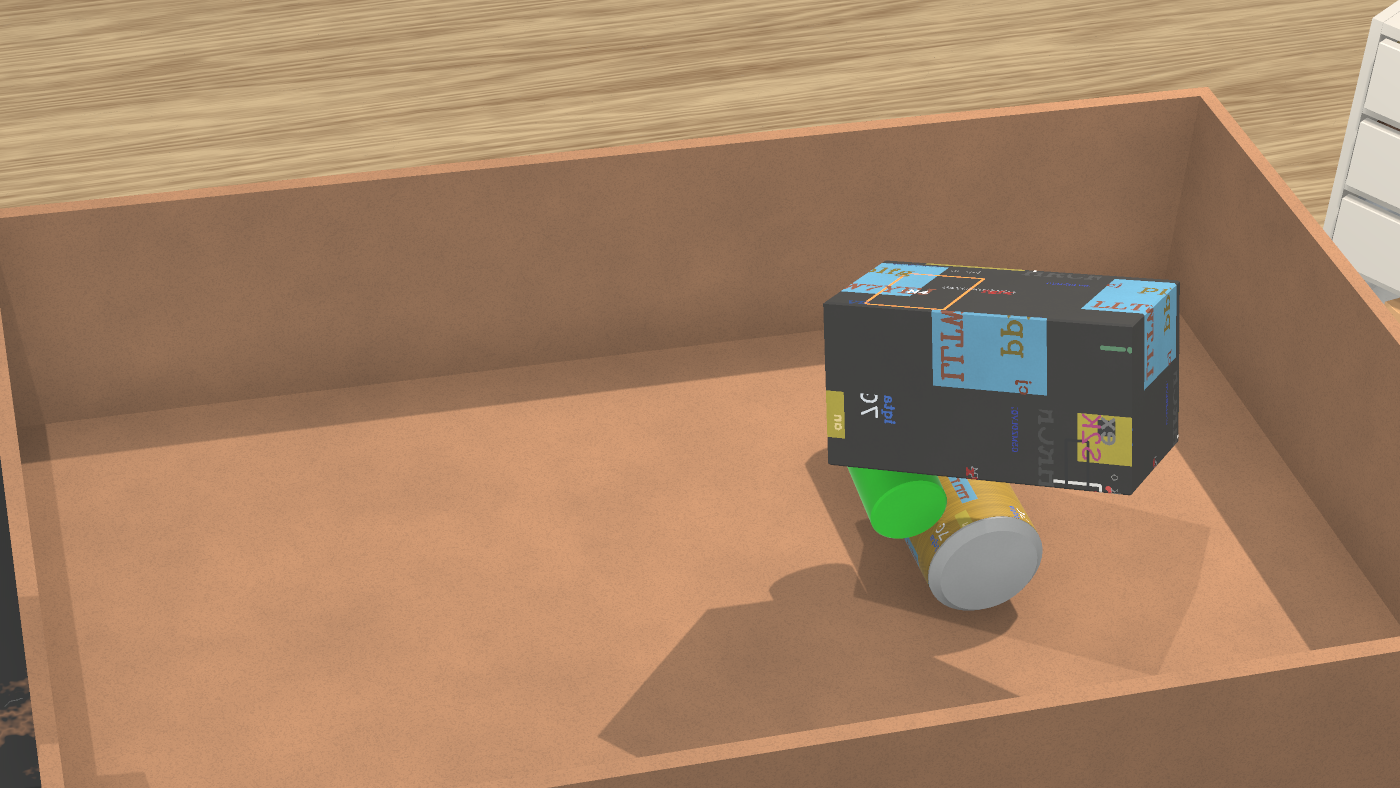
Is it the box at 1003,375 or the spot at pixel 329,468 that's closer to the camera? box at 1003,375
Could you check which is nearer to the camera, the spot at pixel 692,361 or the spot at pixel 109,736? spot at pixel 109,736
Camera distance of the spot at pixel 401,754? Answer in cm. 111.9
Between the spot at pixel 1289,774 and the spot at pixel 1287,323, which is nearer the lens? spot at pixel 1289,774
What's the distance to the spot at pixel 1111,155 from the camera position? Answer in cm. 135.7
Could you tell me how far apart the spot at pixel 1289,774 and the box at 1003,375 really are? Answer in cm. 19.2
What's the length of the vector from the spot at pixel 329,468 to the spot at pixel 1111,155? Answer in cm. 41.7
